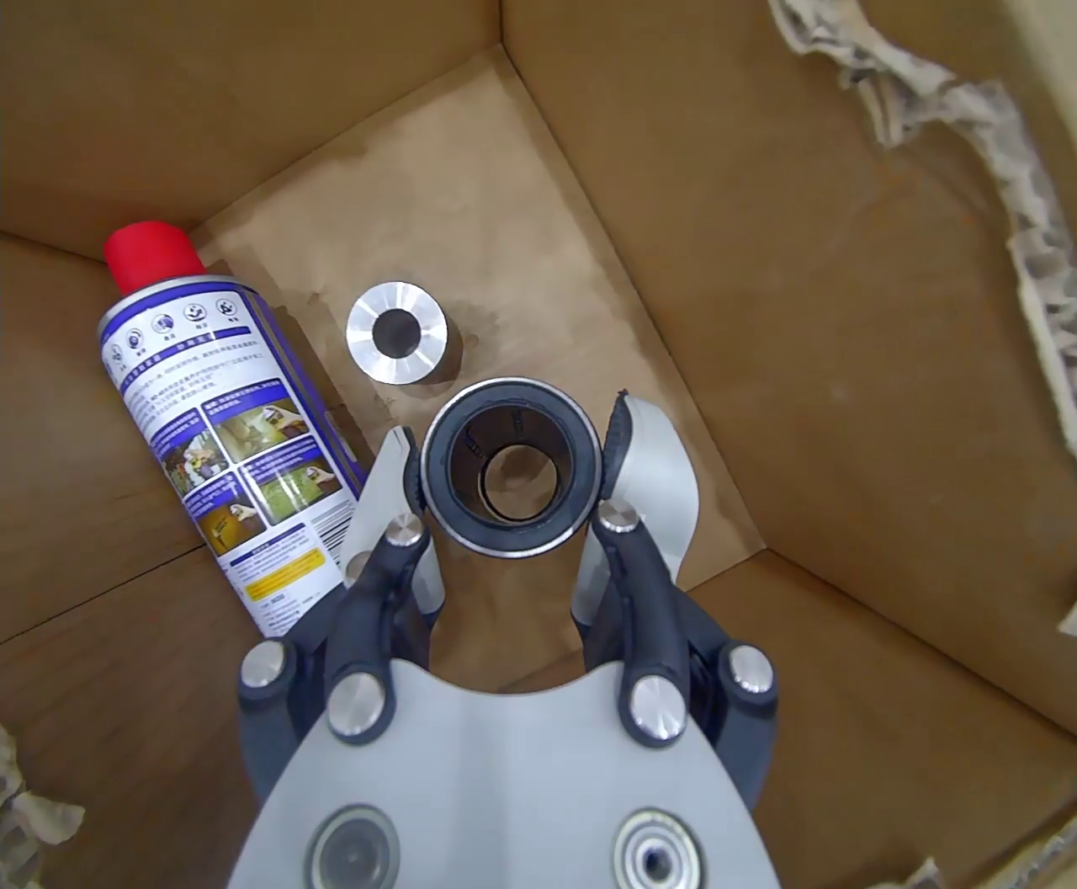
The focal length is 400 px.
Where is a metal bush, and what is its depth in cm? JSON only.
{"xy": [396, 332], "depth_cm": 15.5}
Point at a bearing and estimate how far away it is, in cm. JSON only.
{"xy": [464, 447], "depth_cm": 11.9}
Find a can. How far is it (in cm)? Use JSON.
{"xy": [227, 447], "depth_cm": 13.9}
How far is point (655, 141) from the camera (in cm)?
12.3
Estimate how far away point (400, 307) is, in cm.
14.8
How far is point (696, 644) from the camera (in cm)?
7.1
